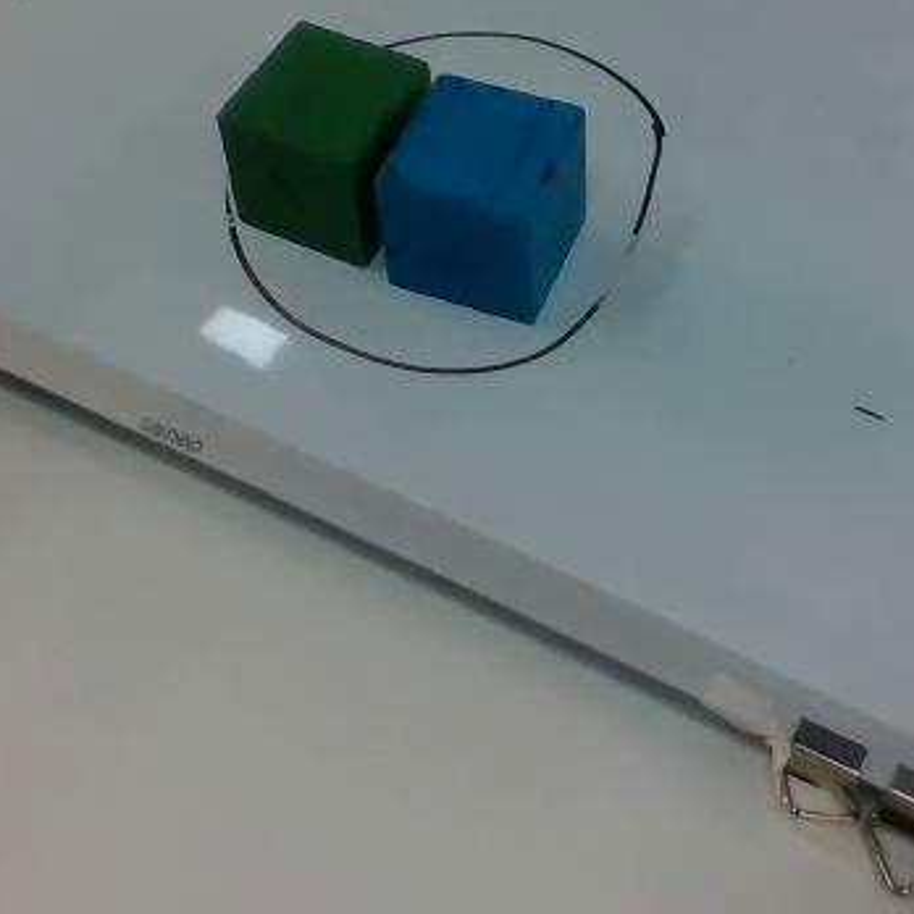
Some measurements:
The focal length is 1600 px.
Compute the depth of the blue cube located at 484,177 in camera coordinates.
It's roughly 0.473 m from the lens.
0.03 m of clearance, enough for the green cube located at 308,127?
No
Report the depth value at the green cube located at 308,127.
0.492 m or so.
